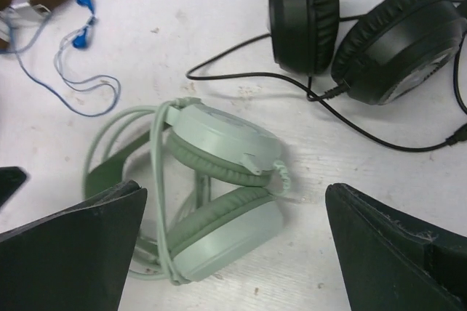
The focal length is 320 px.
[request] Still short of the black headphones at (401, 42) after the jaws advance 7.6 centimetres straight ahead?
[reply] yes
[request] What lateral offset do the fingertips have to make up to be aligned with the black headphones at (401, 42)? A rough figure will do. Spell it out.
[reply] twelve centimetres right
